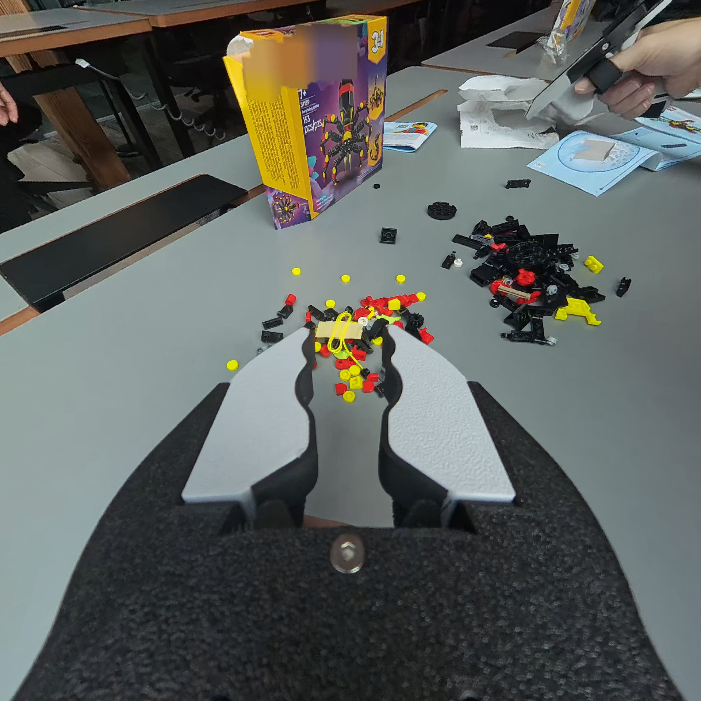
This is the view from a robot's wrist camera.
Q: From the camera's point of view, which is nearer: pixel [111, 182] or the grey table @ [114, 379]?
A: The grey table @ [114, 379].
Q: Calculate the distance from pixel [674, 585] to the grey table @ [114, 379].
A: Approx. 34.6cm.
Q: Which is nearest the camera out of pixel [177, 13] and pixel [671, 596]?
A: Pixel [671, 596].
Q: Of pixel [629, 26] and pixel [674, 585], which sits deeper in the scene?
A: Pixel [629, 26].
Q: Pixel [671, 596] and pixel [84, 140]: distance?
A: Approx. 269.3cm.
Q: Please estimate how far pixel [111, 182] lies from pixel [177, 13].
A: Approx. 115.8cm.
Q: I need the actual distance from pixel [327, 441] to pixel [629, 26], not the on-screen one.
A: Approx. 53.6cm.
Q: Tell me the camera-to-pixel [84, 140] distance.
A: Approx. 172.4cm.
